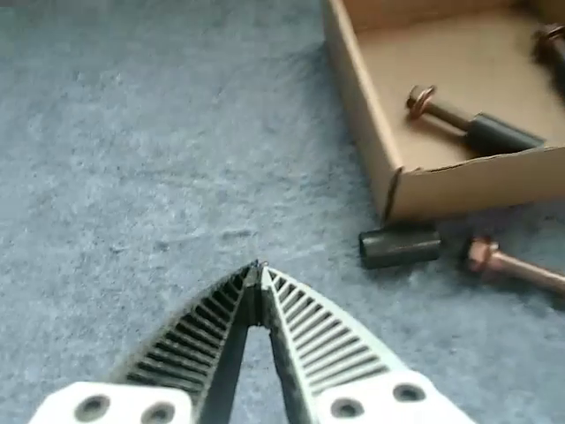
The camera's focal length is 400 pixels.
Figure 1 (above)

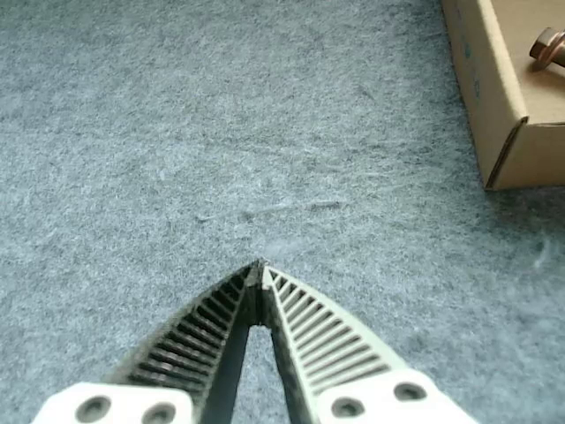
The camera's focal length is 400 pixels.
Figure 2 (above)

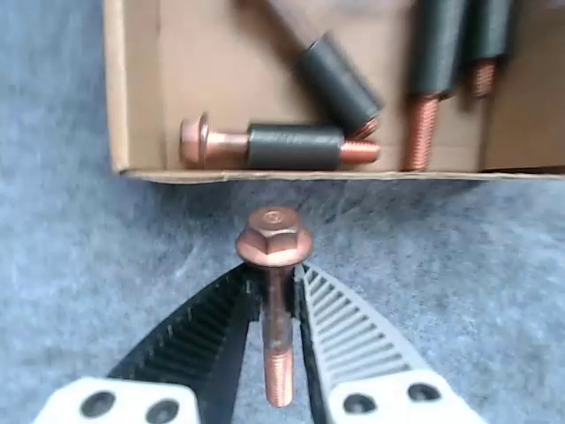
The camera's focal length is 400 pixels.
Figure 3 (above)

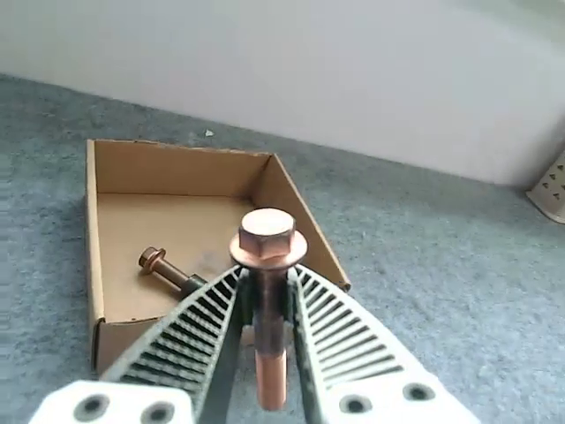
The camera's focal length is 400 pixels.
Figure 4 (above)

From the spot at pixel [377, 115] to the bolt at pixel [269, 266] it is 433 mm.
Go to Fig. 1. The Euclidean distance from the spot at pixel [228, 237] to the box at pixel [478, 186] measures 123 mm.
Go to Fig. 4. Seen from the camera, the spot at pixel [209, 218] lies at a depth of 338 mm.
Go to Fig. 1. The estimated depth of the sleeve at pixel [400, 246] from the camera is 184 mm.
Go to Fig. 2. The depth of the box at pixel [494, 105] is 156 mm.
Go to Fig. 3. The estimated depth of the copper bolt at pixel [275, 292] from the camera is 116 mm.
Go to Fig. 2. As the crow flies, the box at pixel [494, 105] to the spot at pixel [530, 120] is 22 mm.
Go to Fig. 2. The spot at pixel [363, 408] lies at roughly 73 mm from the camera.
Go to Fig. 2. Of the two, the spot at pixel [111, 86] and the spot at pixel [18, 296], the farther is the spot at pixel [111, 86].
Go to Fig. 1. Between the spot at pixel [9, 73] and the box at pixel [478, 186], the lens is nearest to the box at pixel [478, 186].
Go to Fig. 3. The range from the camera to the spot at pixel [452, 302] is 177 mm.
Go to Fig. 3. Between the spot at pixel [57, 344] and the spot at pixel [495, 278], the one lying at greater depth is the spot at pixel [495, 278].
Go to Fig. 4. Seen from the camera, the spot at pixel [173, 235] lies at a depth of 310 mm.
